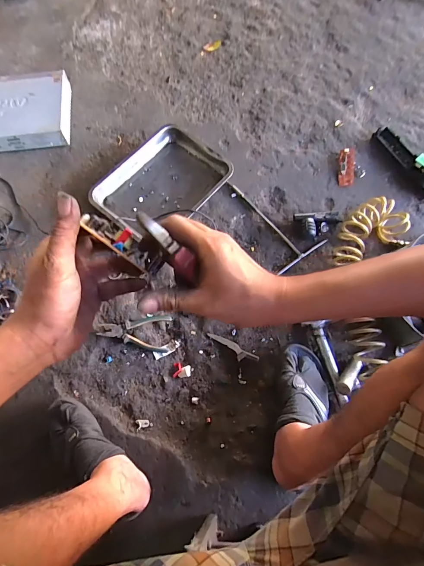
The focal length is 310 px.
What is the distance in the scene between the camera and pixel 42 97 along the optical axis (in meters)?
0.95

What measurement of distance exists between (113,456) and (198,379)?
0.24 meters

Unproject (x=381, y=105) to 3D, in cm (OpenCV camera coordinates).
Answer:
(54.0, -56.6, 100.1)

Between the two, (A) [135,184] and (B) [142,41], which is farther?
(B) [142,41]

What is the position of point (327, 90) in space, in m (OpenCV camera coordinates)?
(0.376, -0.626, 1.020)

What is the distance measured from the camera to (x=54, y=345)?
284 mm

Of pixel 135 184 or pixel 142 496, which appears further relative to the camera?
pixel 135 184

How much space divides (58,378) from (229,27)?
1.27 m

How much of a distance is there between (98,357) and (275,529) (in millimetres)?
515

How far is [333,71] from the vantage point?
41.06 inches

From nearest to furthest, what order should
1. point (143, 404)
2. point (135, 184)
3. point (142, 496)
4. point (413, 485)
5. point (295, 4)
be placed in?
point (413, 485), point (142, 496), point (143, 404), point (135, 184), point (295, 4)

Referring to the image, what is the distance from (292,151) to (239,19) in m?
0.60

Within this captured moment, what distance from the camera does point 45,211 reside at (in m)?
0.87

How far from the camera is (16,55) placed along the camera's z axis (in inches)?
42.64

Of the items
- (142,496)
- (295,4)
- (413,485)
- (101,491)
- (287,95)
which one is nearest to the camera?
(413,485)

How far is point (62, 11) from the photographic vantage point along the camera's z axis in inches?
45.10

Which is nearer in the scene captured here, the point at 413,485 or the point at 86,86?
the point at 413,485

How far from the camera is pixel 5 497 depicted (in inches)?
26.90

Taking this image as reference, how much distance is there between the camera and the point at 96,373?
0.74 m

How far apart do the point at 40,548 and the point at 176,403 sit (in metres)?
0.41

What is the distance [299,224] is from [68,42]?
3.402ft

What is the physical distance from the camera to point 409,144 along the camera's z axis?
0.96 metres

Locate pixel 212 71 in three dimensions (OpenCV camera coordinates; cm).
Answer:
(0.1, -71.4, 105.7)
